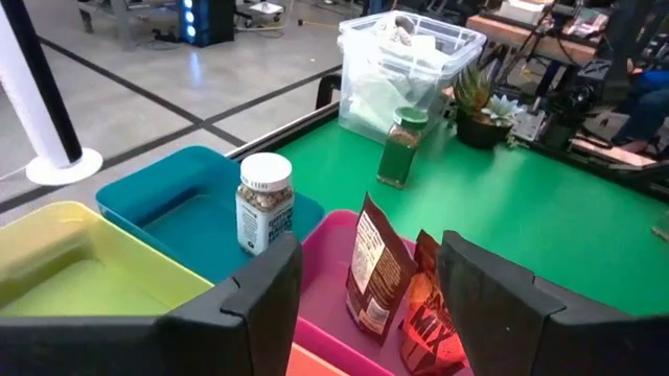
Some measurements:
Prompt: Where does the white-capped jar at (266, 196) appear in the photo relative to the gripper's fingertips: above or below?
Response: The white-capped jar at (266, 196) appears above the gripper's fingertips in the photo.

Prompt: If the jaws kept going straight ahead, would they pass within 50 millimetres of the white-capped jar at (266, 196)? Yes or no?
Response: no

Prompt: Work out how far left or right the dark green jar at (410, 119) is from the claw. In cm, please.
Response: About 8.1 centimetres right.

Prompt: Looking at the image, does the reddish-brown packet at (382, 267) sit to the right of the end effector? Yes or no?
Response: yes

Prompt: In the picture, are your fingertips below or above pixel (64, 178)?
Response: In the picture, the fingertips are below pixel (64, 178).

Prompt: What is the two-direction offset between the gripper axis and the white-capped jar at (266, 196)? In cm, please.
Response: The gripper should go 7.5 centimetres left and 5.2 centimetres down.

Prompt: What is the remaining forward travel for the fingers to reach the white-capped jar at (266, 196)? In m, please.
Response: 0.185 metres ahead.

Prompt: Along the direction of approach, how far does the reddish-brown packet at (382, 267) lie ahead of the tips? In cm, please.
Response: 12.5 centimetres forward.

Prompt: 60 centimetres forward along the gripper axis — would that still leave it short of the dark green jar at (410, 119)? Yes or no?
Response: no

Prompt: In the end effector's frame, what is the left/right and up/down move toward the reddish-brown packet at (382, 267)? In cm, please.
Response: Move 2.3 centimetres right and 8.7 centimetres down.

